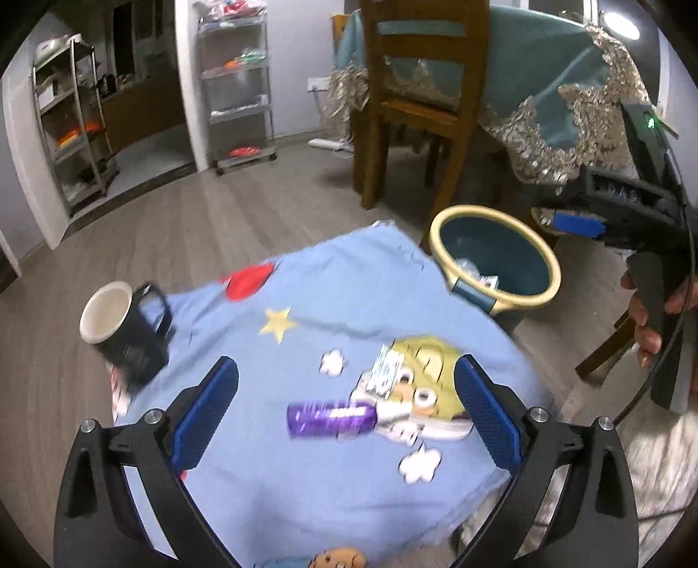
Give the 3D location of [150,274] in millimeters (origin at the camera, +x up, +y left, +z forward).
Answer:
(34, 671, 735)

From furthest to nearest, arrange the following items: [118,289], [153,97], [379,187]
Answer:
1. [153,97]
2. [379,187]
3. [118,289]

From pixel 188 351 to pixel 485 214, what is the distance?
586 millimetres

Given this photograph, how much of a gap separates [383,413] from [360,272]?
0.220 metres

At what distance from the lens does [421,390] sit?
0.942 feet

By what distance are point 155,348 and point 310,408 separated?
0.673 ft

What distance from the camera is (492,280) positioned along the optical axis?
1.802 feet

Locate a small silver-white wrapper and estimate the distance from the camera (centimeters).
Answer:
(387, 371), 30.5 centimeters

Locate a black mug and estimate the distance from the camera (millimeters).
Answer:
(125,331), 210 millimeters

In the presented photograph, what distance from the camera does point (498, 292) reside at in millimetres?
349

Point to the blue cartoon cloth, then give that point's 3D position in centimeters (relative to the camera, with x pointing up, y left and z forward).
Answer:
[305, 472], at (-18.8, 4.3, 22.0)

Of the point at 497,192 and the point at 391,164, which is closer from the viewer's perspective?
the point at 497,192

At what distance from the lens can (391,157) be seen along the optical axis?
4.562 ft

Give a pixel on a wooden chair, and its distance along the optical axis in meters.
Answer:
(416, 99), 0.642 meters

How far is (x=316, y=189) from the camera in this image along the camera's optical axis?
108.8 centimetres

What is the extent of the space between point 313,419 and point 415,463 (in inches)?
4.56

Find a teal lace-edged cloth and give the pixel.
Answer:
(569,86)

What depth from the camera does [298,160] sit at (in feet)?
4.375

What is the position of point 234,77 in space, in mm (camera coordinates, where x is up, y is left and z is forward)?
(1096, 601, 1026)

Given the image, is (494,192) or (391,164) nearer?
(494,192)

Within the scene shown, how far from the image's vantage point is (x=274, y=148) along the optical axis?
4.357 feet

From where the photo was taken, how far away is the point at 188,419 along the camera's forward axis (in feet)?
0.214

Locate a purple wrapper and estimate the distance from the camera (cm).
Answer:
(330, 417), 24.2 cm
